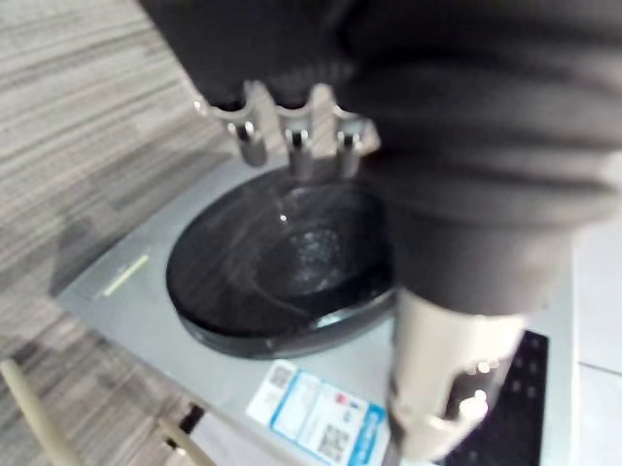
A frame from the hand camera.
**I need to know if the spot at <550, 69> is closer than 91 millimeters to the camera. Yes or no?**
Yes.

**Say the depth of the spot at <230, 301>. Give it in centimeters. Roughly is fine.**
Depth: 38 centimeters.

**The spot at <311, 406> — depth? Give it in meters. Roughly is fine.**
Approximately 0.29 meters.

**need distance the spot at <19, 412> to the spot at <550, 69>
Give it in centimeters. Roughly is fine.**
About 86 centimeters.

